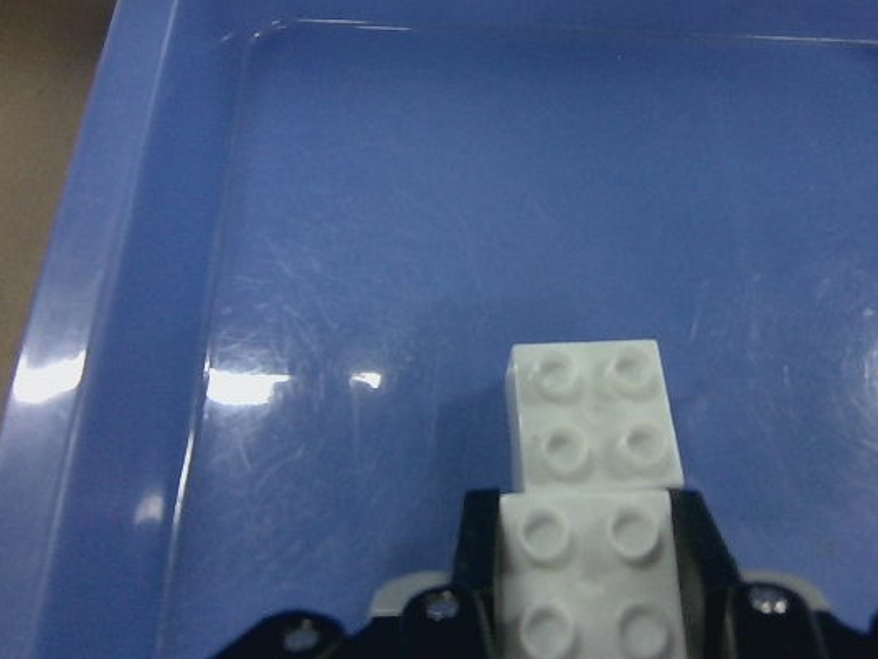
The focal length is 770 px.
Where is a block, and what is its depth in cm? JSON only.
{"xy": [591, 423], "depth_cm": 15.6}
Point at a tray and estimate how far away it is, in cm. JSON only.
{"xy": [403, 137], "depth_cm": 21.5}
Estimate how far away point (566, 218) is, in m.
0.21
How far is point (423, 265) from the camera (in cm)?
19.4
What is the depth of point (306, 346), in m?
0.18
